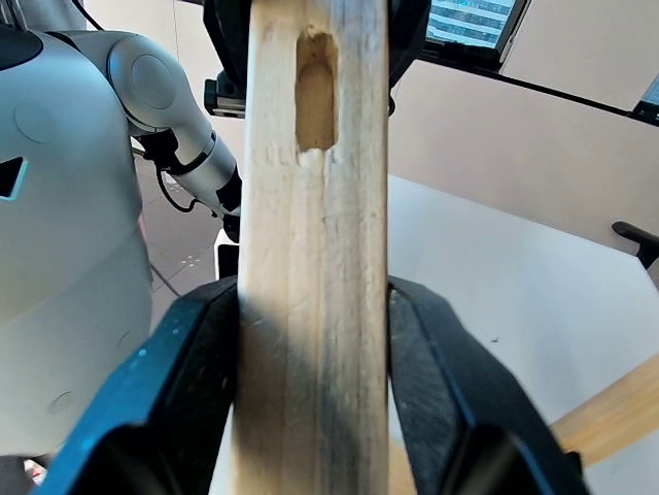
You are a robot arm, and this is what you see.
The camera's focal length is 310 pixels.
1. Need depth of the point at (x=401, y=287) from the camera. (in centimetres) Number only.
8
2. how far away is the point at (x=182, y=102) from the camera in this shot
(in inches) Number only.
12
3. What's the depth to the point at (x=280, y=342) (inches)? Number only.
3
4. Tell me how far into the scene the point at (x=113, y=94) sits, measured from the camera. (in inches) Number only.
9
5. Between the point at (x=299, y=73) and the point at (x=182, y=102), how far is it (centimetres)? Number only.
25
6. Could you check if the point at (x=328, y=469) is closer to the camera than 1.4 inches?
No.
